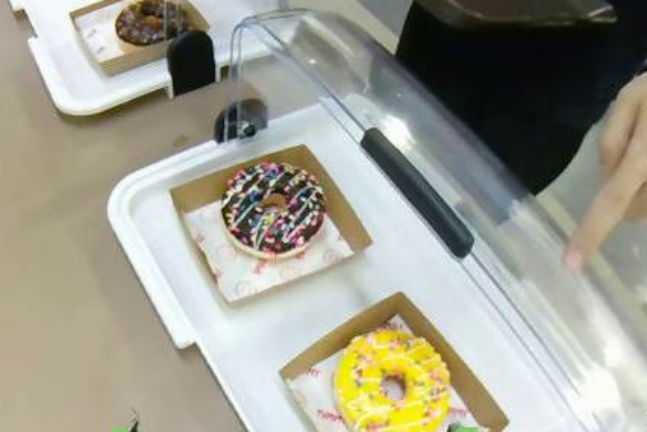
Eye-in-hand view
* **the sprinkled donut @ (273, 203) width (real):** 90 mm
